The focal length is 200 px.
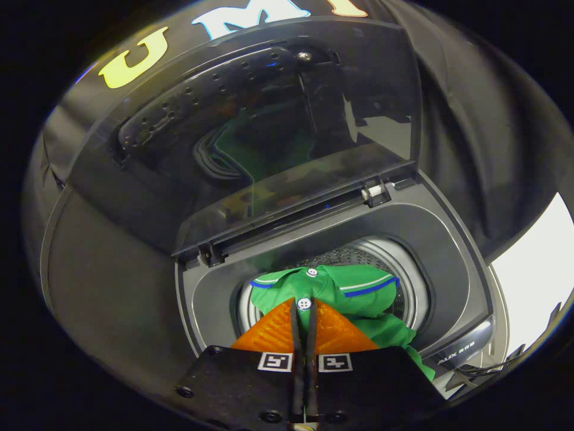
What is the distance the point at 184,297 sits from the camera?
0.769 feet

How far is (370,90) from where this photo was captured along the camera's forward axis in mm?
124

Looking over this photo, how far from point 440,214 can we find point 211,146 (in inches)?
10.05

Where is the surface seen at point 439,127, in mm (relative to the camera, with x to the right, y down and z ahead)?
(578, -413, 512)

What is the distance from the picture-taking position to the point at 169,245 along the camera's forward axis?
0.248 m

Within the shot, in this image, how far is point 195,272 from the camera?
25.0cm

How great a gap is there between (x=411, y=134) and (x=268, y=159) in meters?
0.162

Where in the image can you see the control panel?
[460, 357]

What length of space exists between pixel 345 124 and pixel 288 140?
0.055 metres

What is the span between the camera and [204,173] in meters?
0.171

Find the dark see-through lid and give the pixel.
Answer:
[257, 126]

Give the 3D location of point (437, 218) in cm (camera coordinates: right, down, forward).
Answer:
(16.8, 0.2, 17.3)

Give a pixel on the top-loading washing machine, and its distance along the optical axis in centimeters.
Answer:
(447, 263), 16.5 centimeters

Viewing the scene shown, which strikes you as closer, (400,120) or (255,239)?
(400,120)

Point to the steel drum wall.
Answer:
(393, 252)

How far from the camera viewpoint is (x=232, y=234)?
0.252 metres

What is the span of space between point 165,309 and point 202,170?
0.218m

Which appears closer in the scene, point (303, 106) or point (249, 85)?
point (249, 85)

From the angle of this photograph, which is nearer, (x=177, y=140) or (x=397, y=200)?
(x=177, y=140)

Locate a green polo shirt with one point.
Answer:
[341, 290]

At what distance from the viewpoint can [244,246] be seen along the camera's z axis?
25.1 cm

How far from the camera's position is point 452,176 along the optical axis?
0.572 metres
